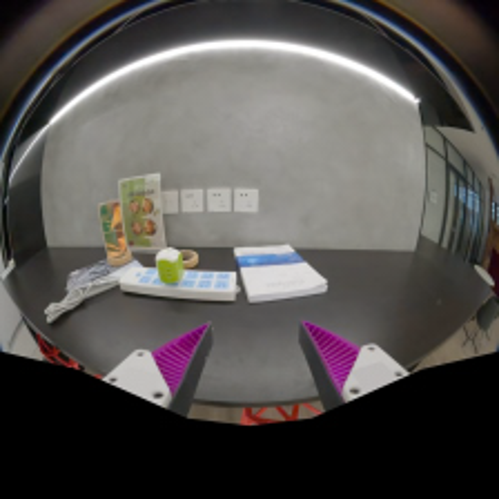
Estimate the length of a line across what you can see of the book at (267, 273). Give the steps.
Physical size: about 21.9 cm
Edge pixels: (240, 275), (314, 270)
Size in the image = sqrt((314 - 240)^2 + (275 - 270)^2) = 74 px
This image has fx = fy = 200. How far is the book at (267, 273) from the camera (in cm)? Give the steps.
Distance from the camera = focal length * physical size / size in the image = 200 * 21.9 / 74 = 59.2 cm
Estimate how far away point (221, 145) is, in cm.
63.6
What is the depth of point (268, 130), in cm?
61.8
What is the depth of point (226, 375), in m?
0.27
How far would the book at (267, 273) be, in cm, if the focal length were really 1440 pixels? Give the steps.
Distance from the camera = focal length * physical size / size in the image = 1440 * 21.9 / 74 = 426.2 cm
